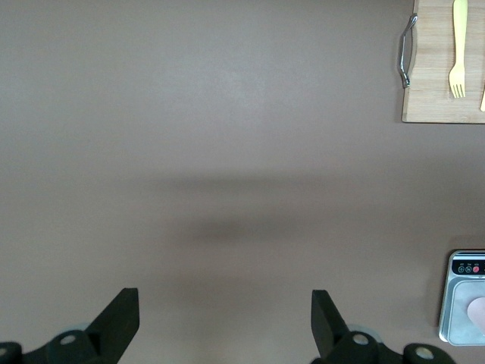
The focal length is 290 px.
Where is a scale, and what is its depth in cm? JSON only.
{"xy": [455, 304], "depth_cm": 57.5}
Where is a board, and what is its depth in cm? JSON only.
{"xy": [432, 76], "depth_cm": 51.0}
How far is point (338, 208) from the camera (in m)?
0.565
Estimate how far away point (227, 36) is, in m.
0.502
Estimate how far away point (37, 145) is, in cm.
53.4
